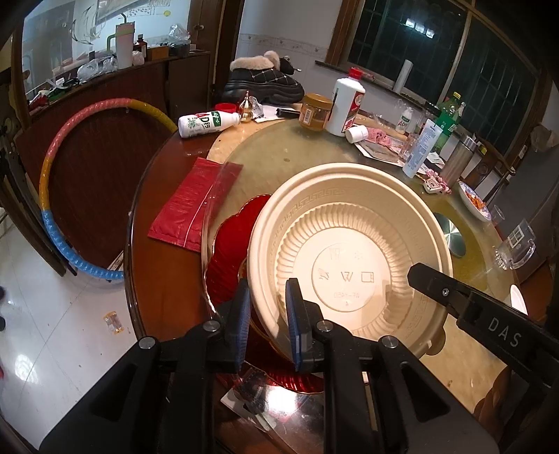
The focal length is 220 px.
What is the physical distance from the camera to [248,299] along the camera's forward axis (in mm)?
101

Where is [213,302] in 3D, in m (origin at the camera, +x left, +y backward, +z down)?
(0.040, -0.145, 0.053)

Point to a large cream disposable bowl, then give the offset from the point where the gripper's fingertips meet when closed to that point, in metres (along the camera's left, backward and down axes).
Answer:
(349, 251), offset (-0.065, -0.034, -0.016)

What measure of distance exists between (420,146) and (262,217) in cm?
50.7

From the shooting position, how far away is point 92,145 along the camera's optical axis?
664 millimetres

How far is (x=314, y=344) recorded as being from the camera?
7.1 centimetres

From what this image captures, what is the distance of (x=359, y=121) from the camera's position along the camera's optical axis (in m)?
0.707

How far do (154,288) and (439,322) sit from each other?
0.272 m

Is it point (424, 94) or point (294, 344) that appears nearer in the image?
point (294, 344)

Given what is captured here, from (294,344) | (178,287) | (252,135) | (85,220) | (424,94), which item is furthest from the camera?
(424,94)

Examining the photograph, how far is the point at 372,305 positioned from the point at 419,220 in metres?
0.076

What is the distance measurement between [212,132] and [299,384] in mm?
477

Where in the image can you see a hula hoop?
(52, 182)

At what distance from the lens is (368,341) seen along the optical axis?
0.236 ft

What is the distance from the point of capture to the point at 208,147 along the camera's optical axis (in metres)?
0.410

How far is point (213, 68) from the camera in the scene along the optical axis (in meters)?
1.185

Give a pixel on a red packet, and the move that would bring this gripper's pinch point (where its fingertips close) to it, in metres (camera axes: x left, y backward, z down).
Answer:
(190,206), offset (0.108, -0.155, -0.066)

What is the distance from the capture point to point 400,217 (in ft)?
0.496

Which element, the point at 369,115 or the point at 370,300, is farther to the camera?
the point at 369,115

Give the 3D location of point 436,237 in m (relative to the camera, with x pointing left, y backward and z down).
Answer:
(-0.126, -0.127, 0.006)

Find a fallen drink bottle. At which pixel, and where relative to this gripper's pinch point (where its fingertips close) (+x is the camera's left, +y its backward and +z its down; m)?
(206, 121), offset (0.134, -0.276, -0.266)
